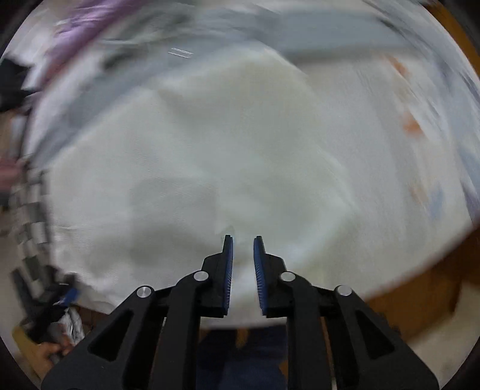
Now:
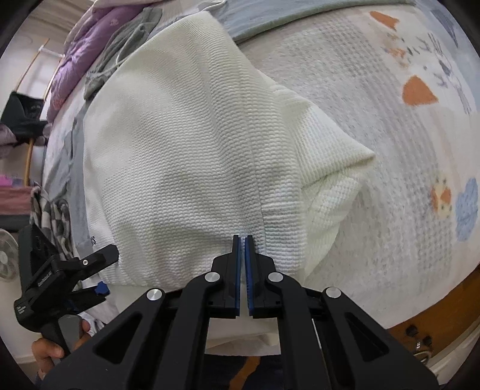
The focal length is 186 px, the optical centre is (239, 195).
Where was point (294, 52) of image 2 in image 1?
[360, 104]
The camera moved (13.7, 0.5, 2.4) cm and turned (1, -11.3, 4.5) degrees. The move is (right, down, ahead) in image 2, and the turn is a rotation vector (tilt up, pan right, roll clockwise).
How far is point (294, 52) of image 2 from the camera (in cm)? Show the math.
In image 1: (360, 104)
Lens distortion: too large to triangulate
Depth by eye ≈ 13.6 cm
